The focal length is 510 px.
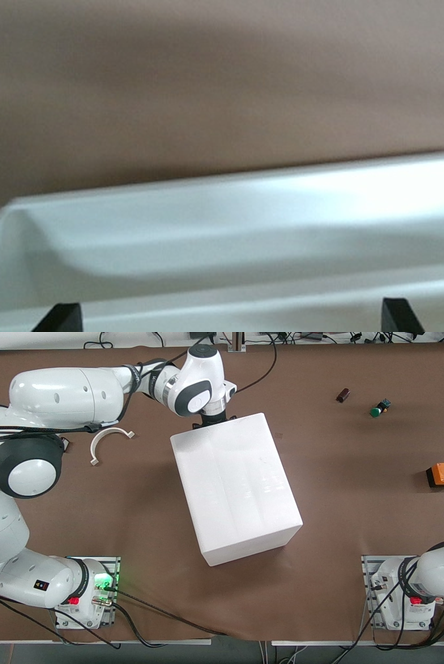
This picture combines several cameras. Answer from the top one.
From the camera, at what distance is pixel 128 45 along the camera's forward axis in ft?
0.844

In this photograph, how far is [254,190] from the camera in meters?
0.264

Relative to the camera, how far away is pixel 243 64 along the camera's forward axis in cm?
25.7

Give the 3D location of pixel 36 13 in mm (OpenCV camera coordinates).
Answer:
(-92, -76, 254)

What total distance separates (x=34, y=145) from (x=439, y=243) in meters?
0.224

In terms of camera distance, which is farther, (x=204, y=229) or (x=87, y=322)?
(x=204, y=229)

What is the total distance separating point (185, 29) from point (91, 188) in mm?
104

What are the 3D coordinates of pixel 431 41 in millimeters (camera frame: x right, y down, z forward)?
(107, -64, 245)

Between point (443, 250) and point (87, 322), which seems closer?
point (87, 322)

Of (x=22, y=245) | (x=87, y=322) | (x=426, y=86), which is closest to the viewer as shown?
(x=87, y=322)

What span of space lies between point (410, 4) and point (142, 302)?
0.187 meters

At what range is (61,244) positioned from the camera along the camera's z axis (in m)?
0.283

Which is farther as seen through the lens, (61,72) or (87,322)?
(61,72)

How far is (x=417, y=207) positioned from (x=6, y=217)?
8.37 inches

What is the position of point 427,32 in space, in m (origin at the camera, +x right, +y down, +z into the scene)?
(0.104, -0.068, 0.244)

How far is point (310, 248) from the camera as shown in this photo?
0.275m

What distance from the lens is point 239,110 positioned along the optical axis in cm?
26.7

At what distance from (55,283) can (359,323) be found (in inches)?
6.56

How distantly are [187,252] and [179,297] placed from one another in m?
0.065

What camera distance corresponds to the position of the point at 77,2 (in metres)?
0.250

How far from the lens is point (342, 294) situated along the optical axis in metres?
0.205

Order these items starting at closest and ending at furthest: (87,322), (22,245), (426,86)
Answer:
(87,322), (426,86), (22,245)

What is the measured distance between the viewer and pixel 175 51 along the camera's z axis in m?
0.257
